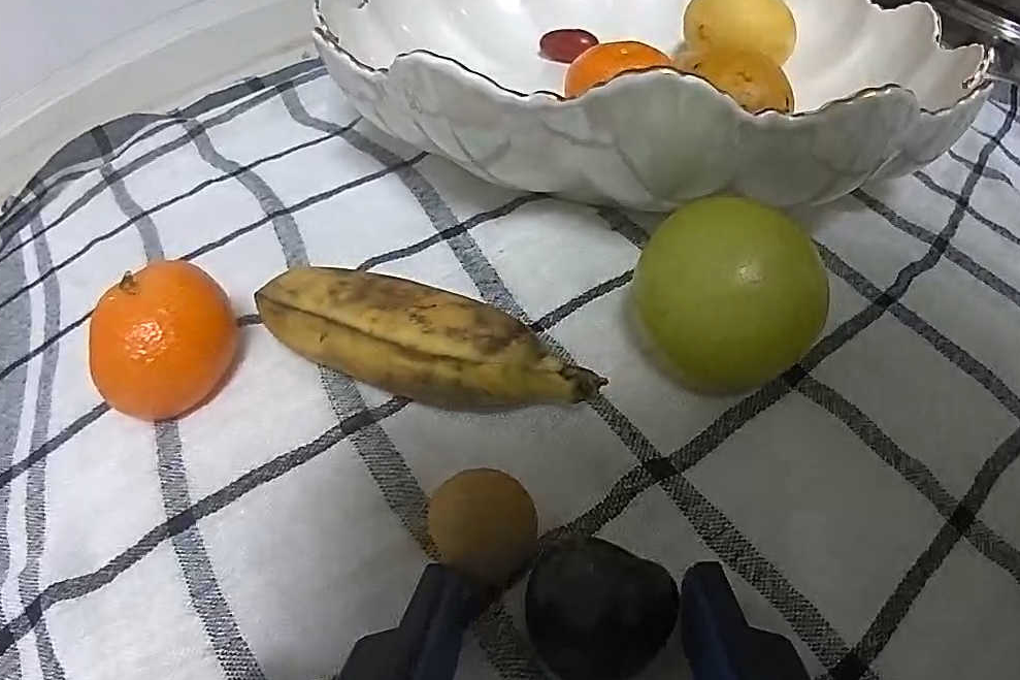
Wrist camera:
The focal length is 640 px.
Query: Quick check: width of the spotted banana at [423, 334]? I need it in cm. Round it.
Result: I'd put it at 3 centimetres.
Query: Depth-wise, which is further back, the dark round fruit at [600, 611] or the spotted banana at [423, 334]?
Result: Farther: the spotted banana
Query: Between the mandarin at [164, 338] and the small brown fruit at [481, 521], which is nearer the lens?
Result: The small brown fruit, by the look of it.
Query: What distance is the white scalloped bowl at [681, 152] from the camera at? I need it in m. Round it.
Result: It's roughly 0.16 metres from the lens.
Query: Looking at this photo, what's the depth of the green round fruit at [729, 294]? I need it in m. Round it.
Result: The green round fruit at [729, 294] sits about 0.14 metres away.
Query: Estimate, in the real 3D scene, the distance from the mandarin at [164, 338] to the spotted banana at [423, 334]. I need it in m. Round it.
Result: Around 0.07 metres.
